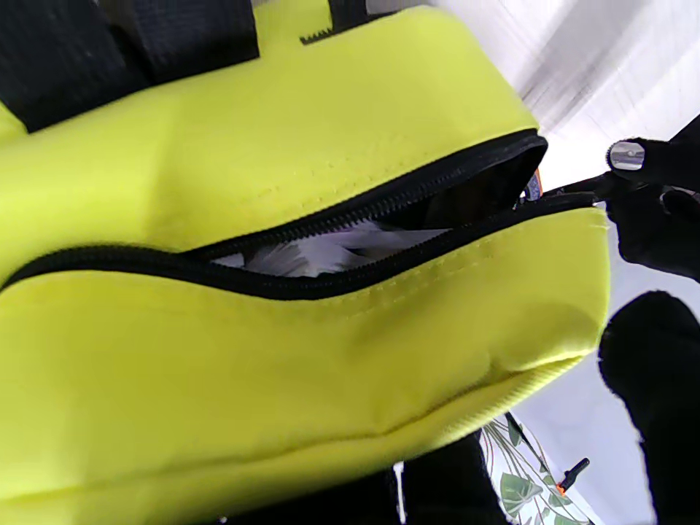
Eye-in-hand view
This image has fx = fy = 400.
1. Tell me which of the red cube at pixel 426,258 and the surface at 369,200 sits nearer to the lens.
no red cube visible
